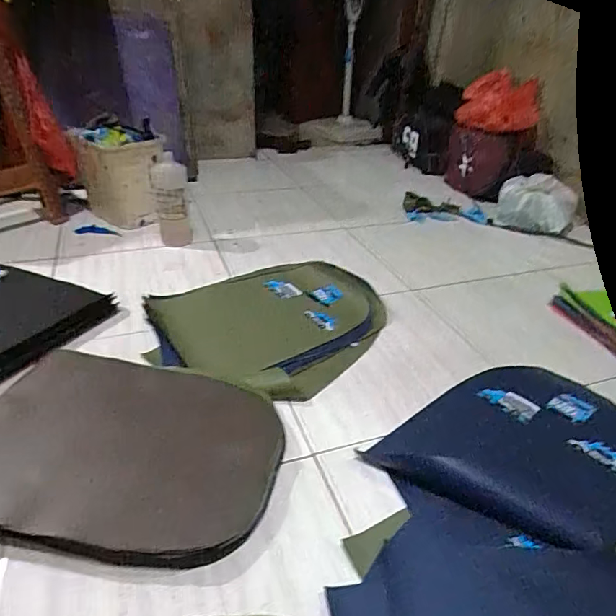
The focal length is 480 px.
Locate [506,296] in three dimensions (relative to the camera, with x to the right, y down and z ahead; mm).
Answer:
(490, -28, 1189)

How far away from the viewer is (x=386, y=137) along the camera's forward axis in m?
2.325

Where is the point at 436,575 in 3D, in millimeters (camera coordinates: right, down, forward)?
(147, 305, 549)

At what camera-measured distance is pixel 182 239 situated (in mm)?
1303

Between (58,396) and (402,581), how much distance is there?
21.29 inches

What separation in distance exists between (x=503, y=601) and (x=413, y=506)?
0.137 m

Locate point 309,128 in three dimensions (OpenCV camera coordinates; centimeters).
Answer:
(0.5, -90.6, 242.4)

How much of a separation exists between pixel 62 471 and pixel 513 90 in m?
1.673

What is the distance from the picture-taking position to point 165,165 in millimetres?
1188

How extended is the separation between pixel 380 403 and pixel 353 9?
181.7cm

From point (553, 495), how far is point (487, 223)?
3.321 feet

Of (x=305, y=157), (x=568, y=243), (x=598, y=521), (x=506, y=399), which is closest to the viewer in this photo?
(x=598, y=521)

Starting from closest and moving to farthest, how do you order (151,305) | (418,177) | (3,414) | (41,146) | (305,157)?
1. (3,414)
2. (151,305)
3. (41,146)
4. (418,177)
5. (305,157)

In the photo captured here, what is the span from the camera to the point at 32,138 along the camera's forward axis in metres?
1.208

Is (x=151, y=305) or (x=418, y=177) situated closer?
(x=151, y=305)

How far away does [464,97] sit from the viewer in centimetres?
168.0

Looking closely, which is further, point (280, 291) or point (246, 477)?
point (280, 291)

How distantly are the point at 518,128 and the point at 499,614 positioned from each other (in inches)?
58.80

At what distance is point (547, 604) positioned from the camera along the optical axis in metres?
0.524

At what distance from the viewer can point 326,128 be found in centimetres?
241.4

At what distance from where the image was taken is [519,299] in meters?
1.188

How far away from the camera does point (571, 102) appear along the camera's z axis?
5.059 ft

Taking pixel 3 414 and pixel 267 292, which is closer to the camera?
pixel 3 414
